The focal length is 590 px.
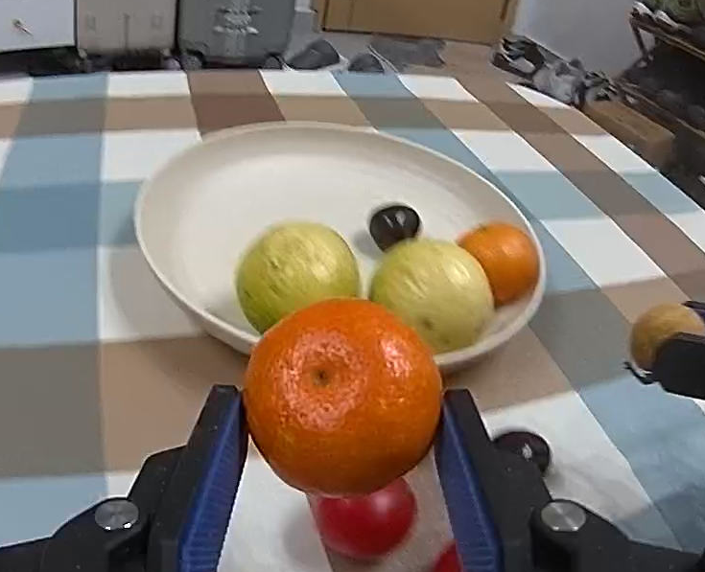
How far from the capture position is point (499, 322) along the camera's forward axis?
26.2 centimetres

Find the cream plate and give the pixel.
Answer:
(202,216)

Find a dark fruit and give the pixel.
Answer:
(524, 446)

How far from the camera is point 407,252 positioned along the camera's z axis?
0.228 m

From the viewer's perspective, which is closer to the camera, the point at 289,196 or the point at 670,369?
the point at 670,369

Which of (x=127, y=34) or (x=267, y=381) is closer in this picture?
(x=267, y=381)

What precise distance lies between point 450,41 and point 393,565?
245.4 cm

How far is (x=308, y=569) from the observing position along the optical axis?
171 mm

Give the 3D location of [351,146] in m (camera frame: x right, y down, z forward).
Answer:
(0.000, -0.085, 0.354)

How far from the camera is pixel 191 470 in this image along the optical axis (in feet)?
0.303

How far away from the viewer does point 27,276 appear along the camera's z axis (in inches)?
9.69

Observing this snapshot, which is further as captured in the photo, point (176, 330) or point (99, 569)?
point (176, 330)

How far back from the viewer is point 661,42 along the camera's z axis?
160.6 cm

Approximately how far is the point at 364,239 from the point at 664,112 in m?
1.540

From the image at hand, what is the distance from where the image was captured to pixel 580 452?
224 millimetres

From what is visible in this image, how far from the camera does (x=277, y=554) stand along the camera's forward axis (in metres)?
0.173

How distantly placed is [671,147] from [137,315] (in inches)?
64.34

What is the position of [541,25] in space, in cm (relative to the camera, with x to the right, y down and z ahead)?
(81.5, -110.4, 226.1)

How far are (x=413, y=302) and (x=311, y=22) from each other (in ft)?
6.857
